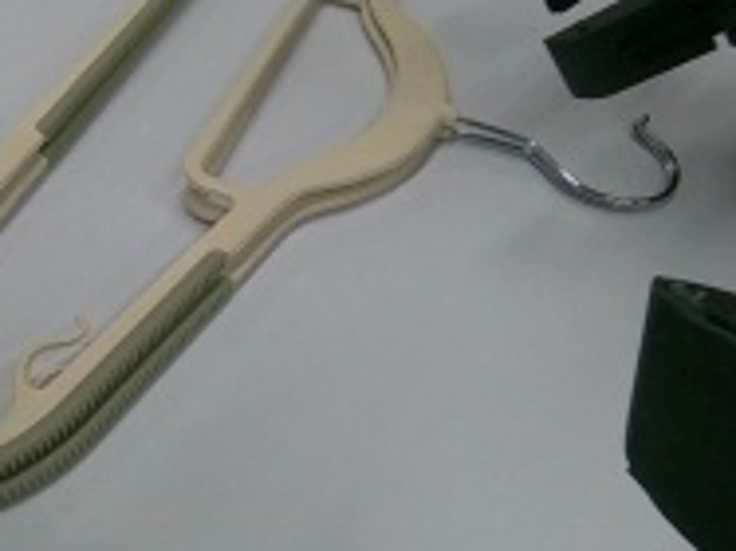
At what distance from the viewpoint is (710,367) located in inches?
3.55

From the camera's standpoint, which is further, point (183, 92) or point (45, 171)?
point (183, 92)

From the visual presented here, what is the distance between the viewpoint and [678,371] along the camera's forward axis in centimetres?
9.4

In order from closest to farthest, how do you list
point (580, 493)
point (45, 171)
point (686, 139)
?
1. point (580, 493)
2. point (45, 171)
3. point (686, 139)

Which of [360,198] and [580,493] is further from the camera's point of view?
[360,198]

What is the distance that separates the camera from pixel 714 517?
0.091m

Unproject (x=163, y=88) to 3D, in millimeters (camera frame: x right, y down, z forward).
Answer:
(-76, -70, 311)

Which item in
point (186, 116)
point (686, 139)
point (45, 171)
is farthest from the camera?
point (686, 139)

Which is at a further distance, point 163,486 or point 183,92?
point 183,92

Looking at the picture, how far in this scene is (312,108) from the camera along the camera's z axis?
31.7 cm

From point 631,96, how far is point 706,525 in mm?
284

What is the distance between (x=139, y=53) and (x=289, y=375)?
162mm

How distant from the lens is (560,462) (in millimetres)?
231

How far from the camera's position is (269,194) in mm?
268

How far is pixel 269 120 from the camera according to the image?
30.8cm

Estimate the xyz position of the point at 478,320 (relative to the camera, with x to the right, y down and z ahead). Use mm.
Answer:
(30, 13, 259)

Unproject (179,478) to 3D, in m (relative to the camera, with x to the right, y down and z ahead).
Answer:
(-0.046, 0.050, 0.205)

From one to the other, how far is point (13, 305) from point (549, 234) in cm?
16.9

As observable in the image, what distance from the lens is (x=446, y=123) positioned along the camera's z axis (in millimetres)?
319

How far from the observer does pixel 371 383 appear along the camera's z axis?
0.236 meters

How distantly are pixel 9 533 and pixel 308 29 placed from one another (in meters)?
0.241
